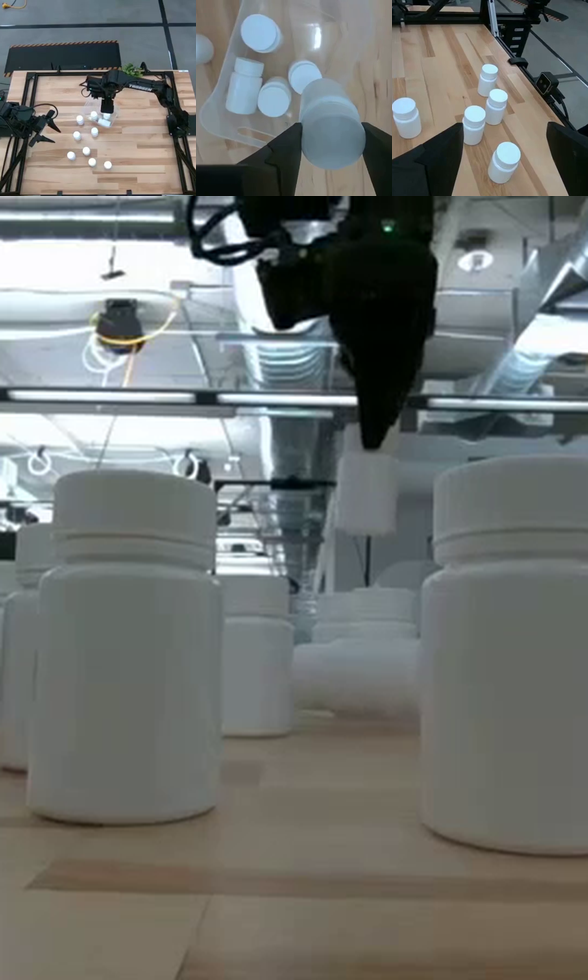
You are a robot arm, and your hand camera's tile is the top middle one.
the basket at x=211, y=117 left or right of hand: Left.
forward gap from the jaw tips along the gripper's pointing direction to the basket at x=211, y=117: 14.7 cm.
